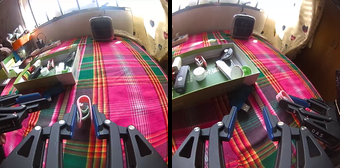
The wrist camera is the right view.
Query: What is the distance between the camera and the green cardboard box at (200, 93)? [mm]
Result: 103
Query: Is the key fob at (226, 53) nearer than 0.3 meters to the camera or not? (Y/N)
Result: Y
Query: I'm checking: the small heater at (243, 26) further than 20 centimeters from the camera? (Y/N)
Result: Y
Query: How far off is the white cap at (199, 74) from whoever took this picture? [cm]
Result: 13.2
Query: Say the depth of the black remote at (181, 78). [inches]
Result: 4.2
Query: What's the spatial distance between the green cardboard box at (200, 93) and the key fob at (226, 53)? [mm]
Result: 143
